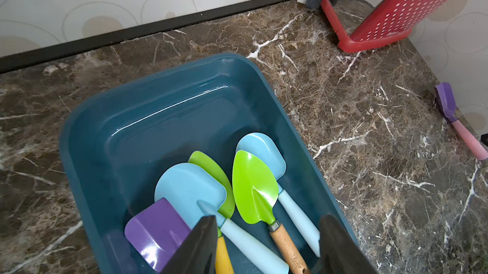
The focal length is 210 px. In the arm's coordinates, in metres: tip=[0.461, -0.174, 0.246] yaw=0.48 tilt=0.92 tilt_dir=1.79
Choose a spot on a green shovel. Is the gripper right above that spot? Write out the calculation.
Green shovel: at (254, 179)
Going straight down, the gripper lands at: (215, 210)
Offset right in the image ≈ 0.049 m
Offset up in the image ≈ 0.039 m
Image right, in the arm's axes = (cos(yaw), sin(yaw)) = (cos(0.48), sin(0.48)) = (0.887, 0.462)
Image up, in the arm's axes = (-sin(yaw), cos(yaw)) = (-0.462, 0.887)
Move = offset right × image right + offset up × image up = 0.049 × (0.887, 0.462) + 0.039 × (-0.462, 0.887) = (0.025, 0.057) m
Goal = tip + move = (0.461, -0.174) + (0.025, 0.057) = (0.486, -0.117) m
Length of the move = √(0.025² + 0.057²) = 0.062 m
Lined up (within 0.02 m)? 0.062 ≥ 0.02, so no
